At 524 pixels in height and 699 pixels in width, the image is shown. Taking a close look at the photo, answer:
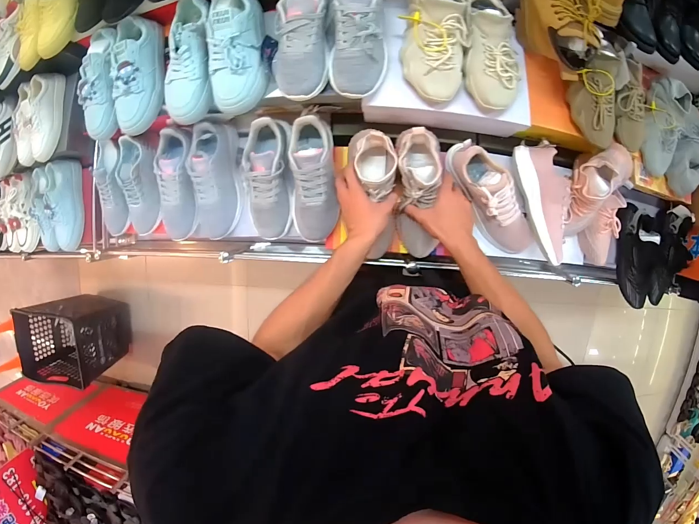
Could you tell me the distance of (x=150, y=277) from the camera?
1.606 metres

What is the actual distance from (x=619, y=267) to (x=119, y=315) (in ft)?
6.632

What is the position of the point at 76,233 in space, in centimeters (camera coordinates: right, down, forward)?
(-70.4, -9.0, 66.5)

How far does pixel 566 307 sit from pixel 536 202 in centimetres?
107.7

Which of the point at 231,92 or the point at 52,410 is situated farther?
the point at 52,410

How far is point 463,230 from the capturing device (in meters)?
0.511

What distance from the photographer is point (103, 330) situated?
4.310 feet

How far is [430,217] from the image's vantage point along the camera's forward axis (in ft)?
1.768

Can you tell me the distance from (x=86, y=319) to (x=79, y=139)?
0.966 metres

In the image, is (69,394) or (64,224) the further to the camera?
(69,394)

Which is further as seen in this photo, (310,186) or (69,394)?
(69,394)

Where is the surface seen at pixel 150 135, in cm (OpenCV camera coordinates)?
(-41.4, -27.7, 58.9)

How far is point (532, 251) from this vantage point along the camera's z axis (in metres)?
0.672

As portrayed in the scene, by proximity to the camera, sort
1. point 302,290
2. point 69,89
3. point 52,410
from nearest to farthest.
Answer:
point 302,290, point 69,89, point 52,410

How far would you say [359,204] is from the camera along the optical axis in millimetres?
547

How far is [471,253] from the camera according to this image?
1.616ft

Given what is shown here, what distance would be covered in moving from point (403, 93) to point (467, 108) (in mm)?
111

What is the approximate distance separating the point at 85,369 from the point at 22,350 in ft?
1.360

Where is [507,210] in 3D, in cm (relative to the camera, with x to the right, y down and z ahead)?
(29.1, -9.8, 57.2)

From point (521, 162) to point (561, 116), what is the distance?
0.419ft

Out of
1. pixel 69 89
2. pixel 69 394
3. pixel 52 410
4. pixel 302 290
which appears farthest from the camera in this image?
pixel 69 394

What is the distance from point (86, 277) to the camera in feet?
4.988

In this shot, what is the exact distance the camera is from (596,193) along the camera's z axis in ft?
1.588
